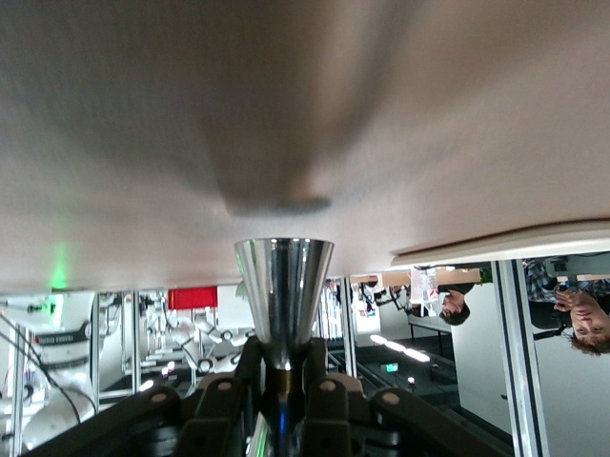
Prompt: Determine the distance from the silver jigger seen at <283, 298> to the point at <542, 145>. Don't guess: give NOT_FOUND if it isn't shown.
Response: roughly 8.9 centimeters

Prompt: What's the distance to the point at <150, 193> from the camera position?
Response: roughly 11.2 centimeters

